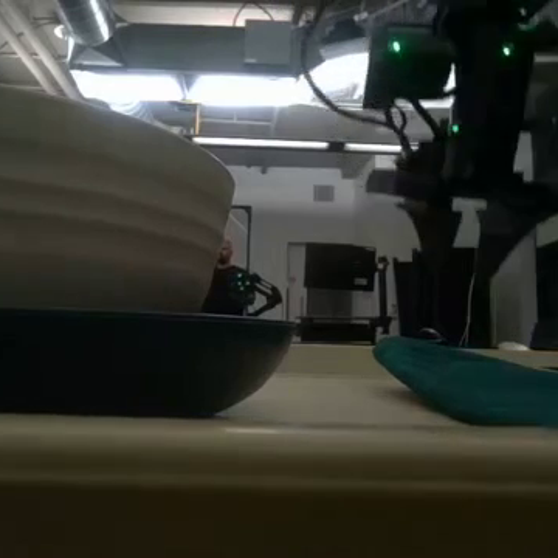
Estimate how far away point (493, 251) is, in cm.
45.0
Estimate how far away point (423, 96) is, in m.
0.42
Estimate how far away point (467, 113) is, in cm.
40.9
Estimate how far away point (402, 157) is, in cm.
47.4
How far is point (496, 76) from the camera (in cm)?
39.4
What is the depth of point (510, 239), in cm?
43.4
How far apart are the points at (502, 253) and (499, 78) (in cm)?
14.4
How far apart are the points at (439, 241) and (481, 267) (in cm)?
7.3
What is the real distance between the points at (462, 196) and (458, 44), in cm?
12.2
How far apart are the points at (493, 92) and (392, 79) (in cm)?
7.8
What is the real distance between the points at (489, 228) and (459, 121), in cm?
10.5
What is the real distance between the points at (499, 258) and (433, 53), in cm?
18.1
